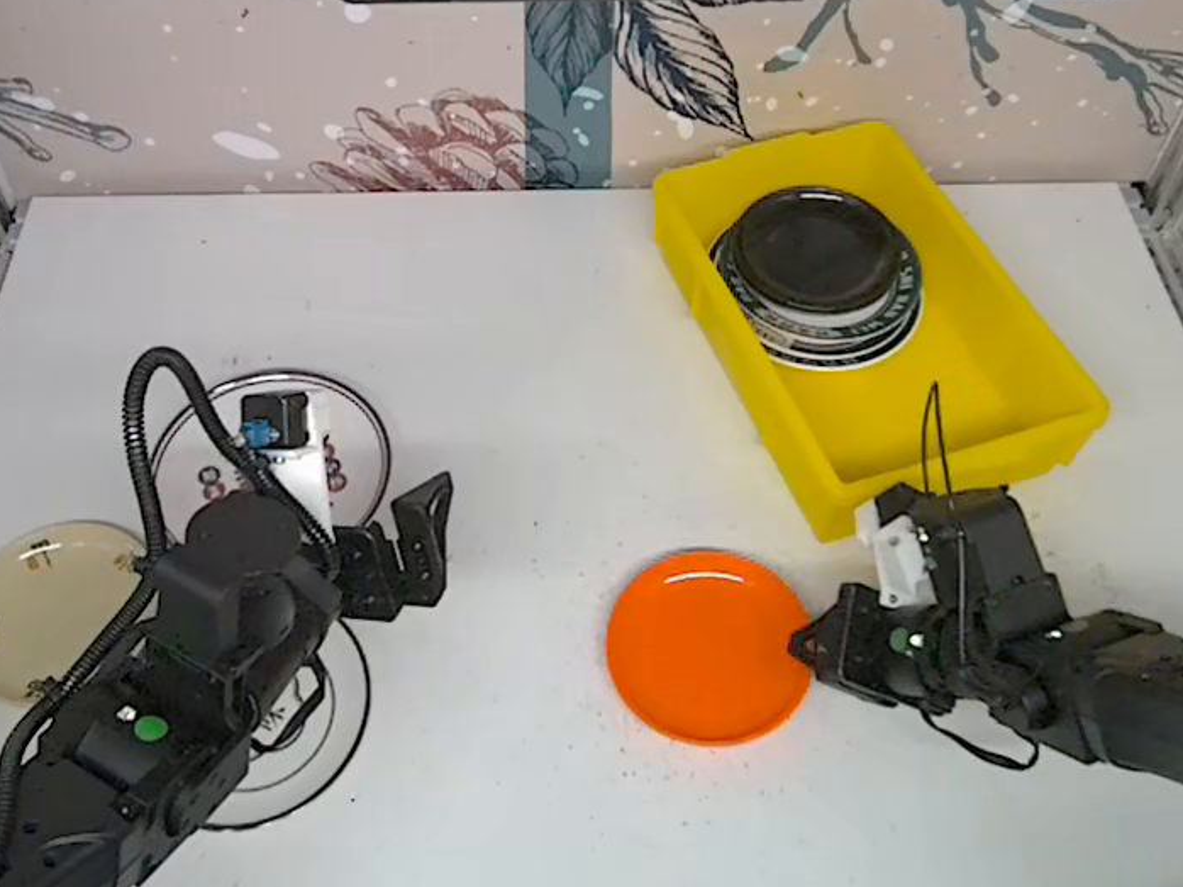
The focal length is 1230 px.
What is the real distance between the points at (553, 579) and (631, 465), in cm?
12.7
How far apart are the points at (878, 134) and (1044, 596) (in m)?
0.574
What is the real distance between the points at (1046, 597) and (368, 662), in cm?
47.4
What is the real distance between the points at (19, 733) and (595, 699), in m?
0.449
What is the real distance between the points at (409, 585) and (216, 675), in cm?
16.0
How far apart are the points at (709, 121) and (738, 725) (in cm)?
60.9
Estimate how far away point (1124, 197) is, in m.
1.265
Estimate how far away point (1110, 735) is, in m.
0.627
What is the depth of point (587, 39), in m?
1.172
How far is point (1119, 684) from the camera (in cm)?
62.0
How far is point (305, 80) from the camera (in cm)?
119.3
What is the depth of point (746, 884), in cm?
82.8
